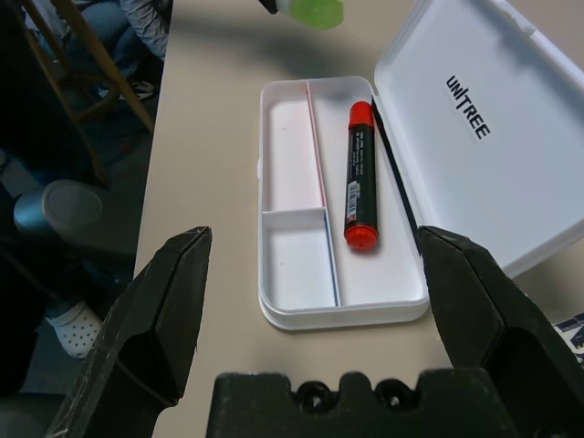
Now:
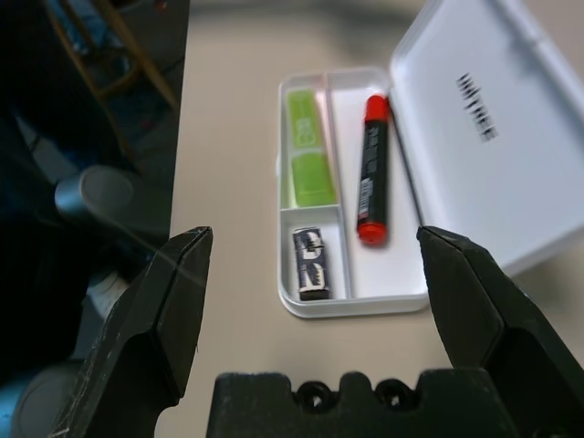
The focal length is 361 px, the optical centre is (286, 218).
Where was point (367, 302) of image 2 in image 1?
[358, 310]
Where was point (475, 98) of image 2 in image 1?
[464, 98]
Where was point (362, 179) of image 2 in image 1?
[349, 182]
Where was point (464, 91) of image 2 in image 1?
[453, 92]
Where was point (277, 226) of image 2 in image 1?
[258, 231]
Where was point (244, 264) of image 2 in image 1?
[220, 272]
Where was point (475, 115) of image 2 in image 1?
[466, 114]
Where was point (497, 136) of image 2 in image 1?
[490, 133]
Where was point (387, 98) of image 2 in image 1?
[372, 104]
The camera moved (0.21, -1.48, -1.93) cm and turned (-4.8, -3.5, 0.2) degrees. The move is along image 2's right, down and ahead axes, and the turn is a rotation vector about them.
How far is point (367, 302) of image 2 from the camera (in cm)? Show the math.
Match in image 1: (358, 310)
Lens distortion: small
With the camera's turn undone = (358, 310) rotated by (4.8, 3.5, -0.2) degrees = (380, 279)
Disparity in y = 279 - 302 = -23 px
Pixels from centre = 279 - 218 = 61 px
Depth = (focal length * move down - pixels from centre * move ahead) / disparity = (361 * (-1.48) - 61 * (-1.93)) / (-23) = (-534.28 - (-117.73)) / (-23) = -416.55 / (-23) = 18.1 cm
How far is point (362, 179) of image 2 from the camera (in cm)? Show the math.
Match in image 1: (349, 182)
Lens distortion: small
With the camera's turn undone = (349, 182) rotated by (4.8, 3.5, -0.2) degrees = (373, 150)
Disparity in y = 150 - 179 = -29 px
Pixels from centre = 150 - 218 = -68 px
Depth = (focal length * move down - pixels from centre * move ahead) / disparity = (361 * (-1.48) - (-68) * (-1.93)) / (-29) = (-534.28 - 131.24) / (-29) = -665.52 / (-29) = 22.9 cm
